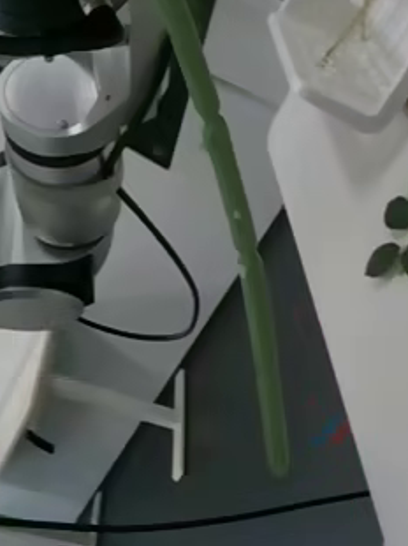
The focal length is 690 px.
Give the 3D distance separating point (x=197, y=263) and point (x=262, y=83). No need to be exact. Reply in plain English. Around 0.9 m.
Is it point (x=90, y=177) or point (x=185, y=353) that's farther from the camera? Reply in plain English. My answer is point (x=185, y=353).
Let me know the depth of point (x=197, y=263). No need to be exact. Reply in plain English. Point (x=197, y=263) sits about 3.1 m away.
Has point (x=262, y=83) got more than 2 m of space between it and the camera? Yep
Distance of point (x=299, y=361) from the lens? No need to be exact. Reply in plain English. 2.4 m from the camera.
